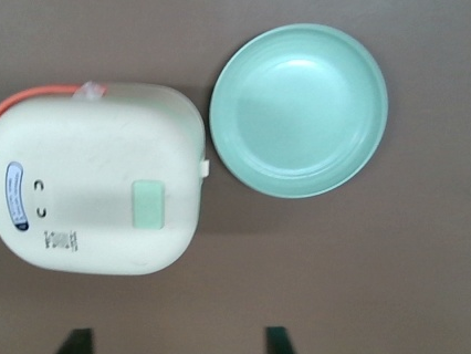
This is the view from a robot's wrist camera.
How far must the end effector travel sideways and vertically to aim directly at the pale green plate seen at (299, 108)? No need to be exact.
Right: 4 inches, up: 4 inches

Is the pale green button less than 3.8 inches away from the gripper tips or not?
No

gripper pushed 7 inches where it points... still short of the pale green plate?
Yes

